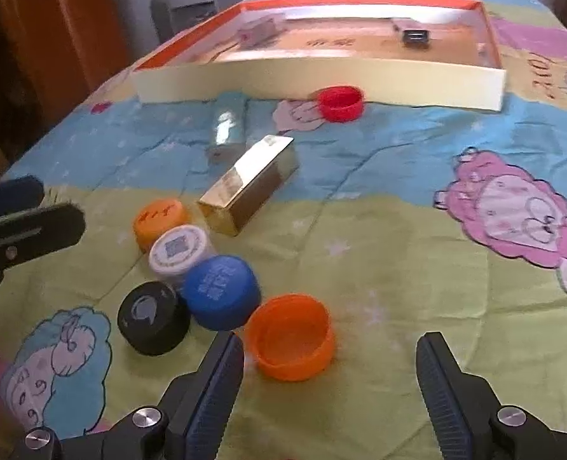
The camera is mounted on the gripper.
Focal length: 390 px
How far off is the upturned orange cap at (291, 337) from whoever took this picture in centimetres? Roughly is fine.
14 centimetres
How far off is the shallow tray at (315, 80) from whoever took this picture in centimetres? Roughly is fine.
26 centimetres
How far off is the surface at (153, 439) from whoever took this picture in centimetres? Roughly is fine.
7 centimetres
How far off is the surface at (552, 74) from whoever took this picture in centimetres? Roughly is fine.
27 centimetres
How far off is the surface at (320, 124) from whoever took this picture in centimetres? Roughly is fine.
24 centimetres
How far off is the surface at (251, 103) from whoever took this picture in centimetres? Roughly is fine.
28 centimetres
